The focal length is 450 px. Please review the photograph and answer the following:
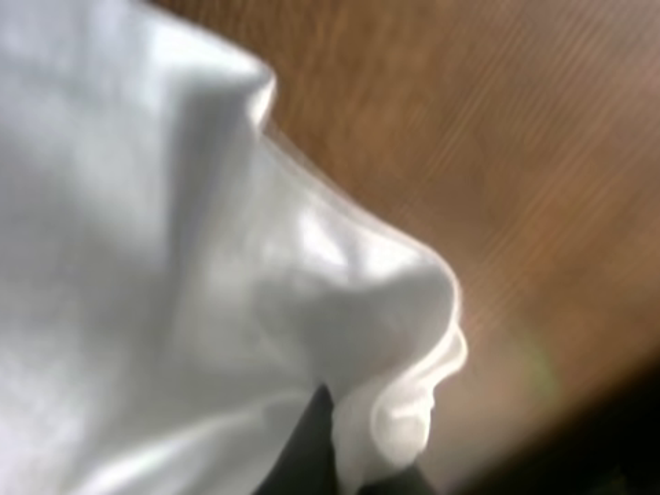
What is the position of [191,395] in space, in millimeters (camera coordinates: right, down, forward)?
(-50, 54, 164)

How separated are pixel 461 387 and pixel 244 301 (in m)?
0.088

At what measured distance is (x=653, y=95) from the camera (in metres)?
0.091

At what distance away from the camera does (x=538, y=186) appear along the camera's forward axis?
0.107 meters

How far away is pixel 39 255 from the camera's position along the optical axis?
0.414ft

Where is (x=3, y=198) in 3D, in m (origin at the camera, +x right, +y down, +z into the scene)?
(-0.082, -0.012, 0.114)

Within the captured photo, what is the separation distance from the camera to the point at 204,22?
0.277ft

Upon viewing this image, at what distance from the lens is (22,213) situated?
0.117 m

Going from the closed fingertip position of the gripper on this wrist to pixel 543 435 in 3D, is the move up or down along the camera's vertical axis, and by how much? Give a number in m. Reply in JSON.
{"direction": "down", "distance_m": 0.045}

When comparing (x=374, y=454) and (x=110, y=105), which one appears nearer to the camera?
(x=374, y=454)

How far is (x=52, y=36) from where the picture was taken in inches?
3.44

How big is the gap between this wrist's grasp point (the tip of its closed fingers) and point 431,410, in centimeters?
9.3

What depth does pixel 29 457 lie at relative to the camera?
19.7cm

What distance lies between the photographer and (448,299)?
0.132m

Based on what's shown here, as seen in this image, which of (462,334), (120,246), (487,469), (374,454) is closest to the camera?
(374,454)

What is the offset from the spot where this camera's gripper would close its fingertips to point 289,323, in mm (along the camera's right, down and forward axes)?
(-15, -12, 39)

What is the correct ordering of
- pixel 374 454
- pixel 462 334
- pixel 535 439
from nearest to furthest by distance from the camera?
1. pixel 374 454
2. pixel 462 334
3. pixel 535 439

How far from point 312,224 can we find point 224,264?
2.8 centimetres

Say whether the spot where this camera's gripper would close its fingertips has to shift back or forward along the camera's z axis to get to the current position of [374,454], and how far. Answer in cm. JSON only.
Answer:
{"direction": "back", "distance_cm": 3.1}

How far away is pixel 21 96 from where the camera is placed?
3.77 inches

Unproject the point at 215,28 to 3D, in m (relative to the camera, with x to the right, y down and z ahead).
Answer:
(-0.022, -0.042, 0.085)

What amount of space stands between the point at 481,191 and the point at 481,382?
0.085 m

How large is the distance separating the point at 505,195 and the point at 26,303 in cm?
14.4

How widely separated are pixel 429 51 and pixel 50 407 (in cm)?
18.7

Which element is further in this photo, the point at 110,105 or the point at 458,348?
the point at 458,348

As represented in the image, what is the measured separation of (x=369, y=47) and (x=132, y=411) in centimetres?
15.9
